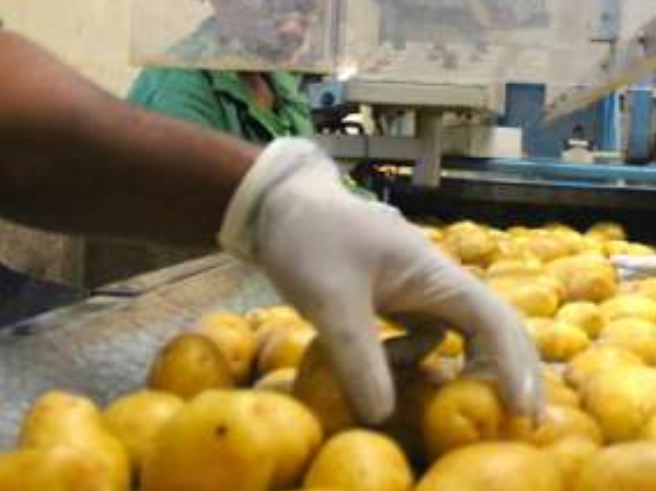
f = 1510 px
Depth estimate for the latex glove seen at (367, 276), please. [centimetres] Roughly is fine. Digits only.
77

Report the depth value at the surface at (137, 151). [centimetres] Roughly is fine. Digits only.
83

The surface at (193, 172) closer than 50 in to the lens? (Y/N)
Y.

